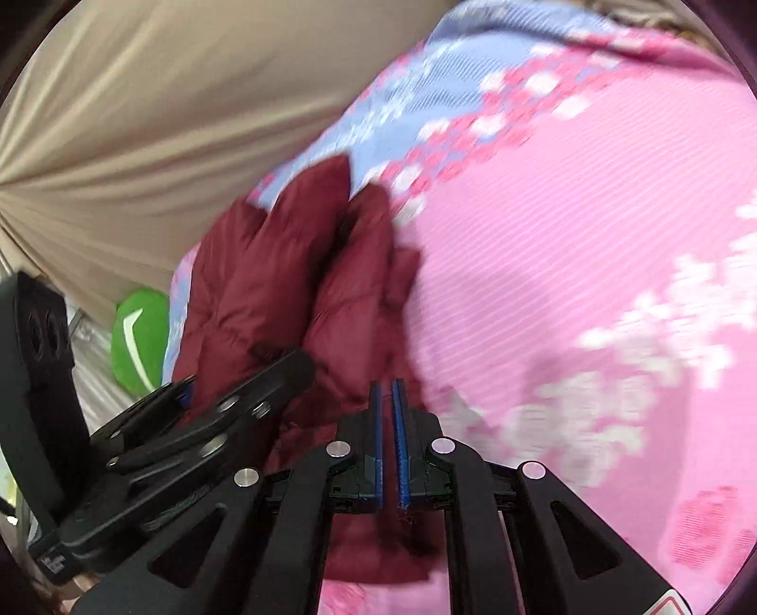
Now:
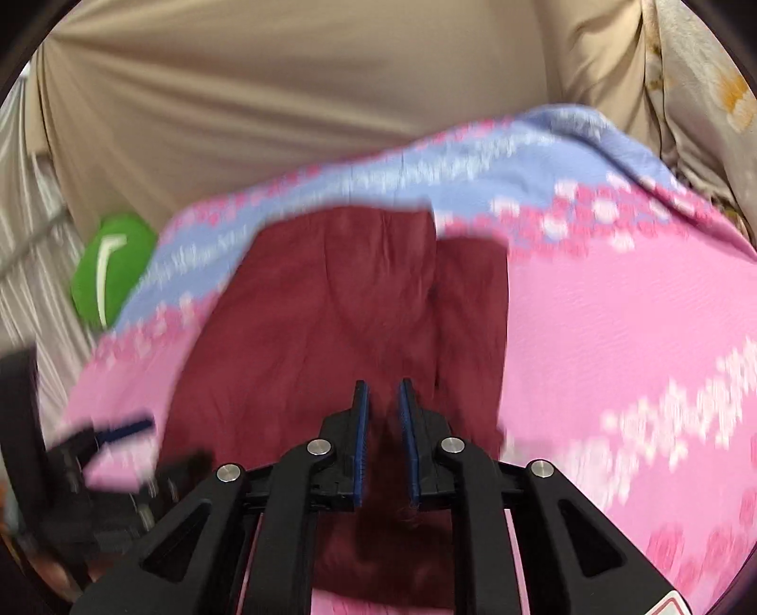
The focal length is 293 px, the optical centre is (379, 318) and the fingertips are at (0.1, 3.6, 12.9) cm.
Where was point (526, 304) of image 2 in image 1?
[471, 214]
